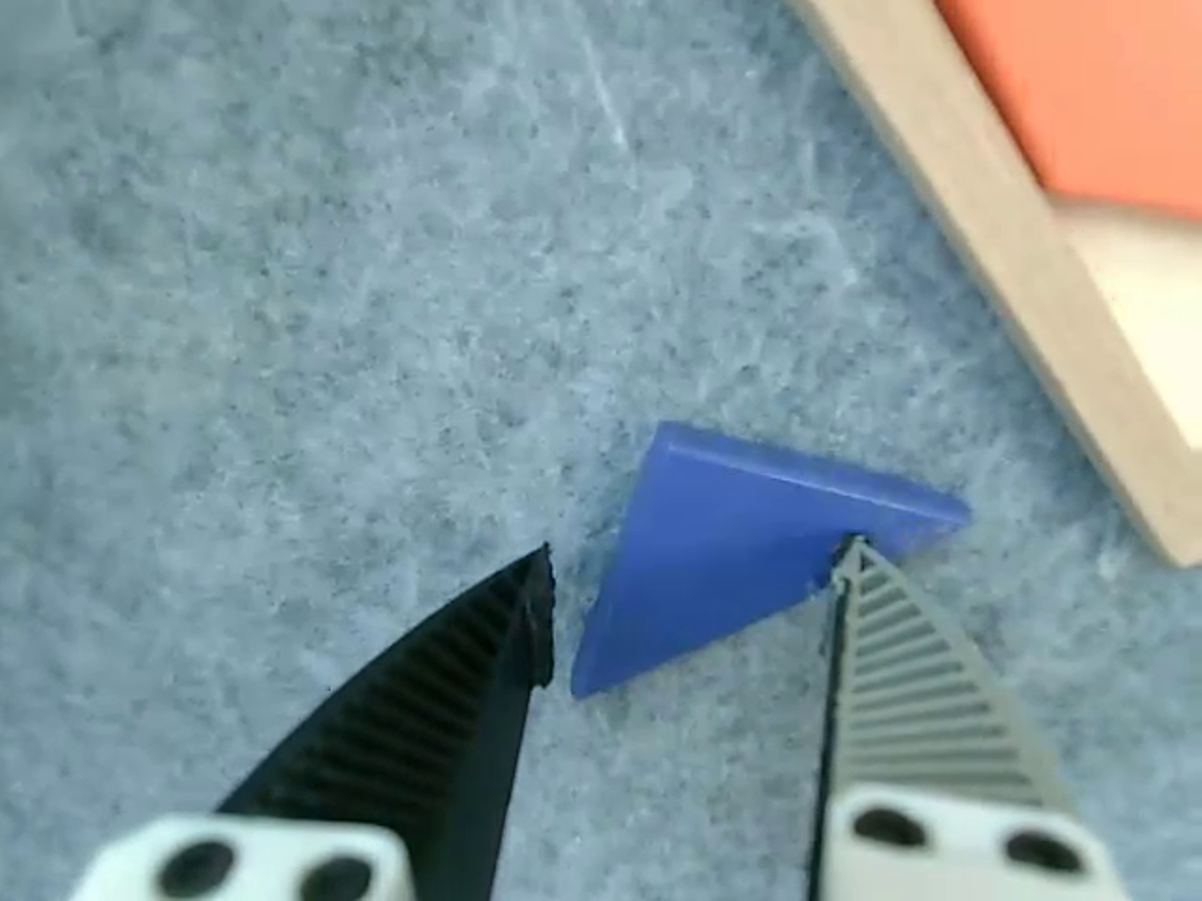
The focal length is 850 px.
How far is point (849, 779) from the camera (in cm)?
8.1
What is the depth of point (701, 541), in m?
0.119
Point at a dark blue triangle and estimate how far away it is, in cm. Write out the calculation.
Location: (724, 545)
Edge pixels: (690, 427), (775, 611)
Size in the image = √((775 − 690)² + (611 − 427)²) = 203 px
True size ≈ 3.0 cm
Distance = focal length × true size ÷ size in the image = 850 × 3.0 ÷ 203 = 12.6 cm
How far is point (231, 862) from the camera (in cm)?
7.2
